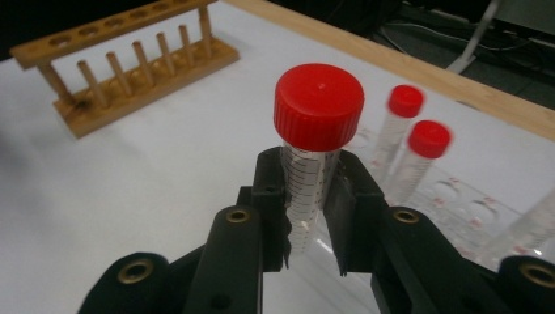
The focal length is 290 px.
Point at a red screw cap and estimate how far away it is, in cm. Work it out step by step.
Pixel: (407, 96)
Edge pixels: (390, 96), (421, 106)
Span in pixels = sqrt((421 - 390)^2 + (106 - 96)^2) = 33 px
Physical span ≈ 1.9 cm
Depth = focal length * physical span / span in pixels = 290 * 1.9 / 33 = 16.7 cm
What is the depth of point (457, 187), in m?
0.196
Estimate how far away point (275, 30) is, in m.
0.487
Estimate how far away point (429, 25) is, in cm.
175.6
